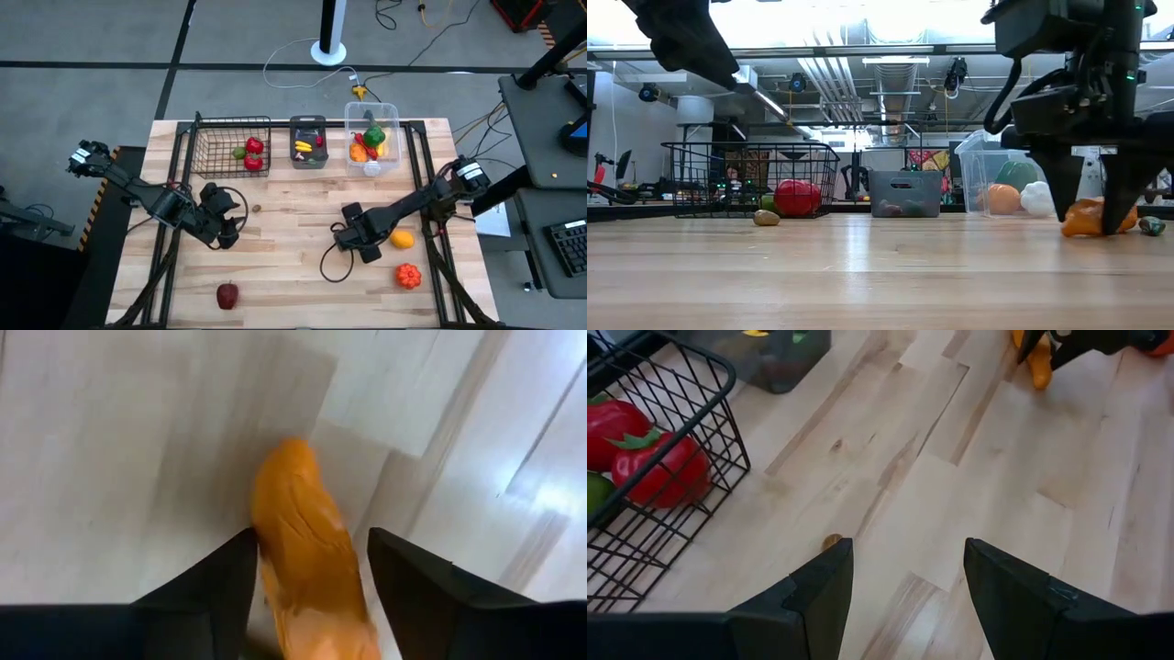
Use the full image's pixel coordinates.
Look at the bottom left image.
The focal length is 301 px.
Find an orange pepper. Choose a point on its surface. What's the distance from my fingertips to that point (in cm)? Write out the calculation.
Where the fingertips would meet: pixel (321, 544), depth ≈ 10.9 cm
Orange pepper: pixel (298, 536), depth ≈ 9.2 cm
Forward = object depth − fingertip depth = 9.2 − 10.9 = -1.7 cm
Right of the fingertips ≈ -0.9 cm
Down from the fingertips ≈ -0.5 cm
Distance = √(forward² + right² + down²) = √((-1.7)² + (-0.9)² + (-0.5)²) = 2.0 cm
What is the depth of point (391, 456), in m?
0.111
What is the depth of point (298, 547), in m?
0.093
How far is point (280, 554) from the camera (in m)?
0.093
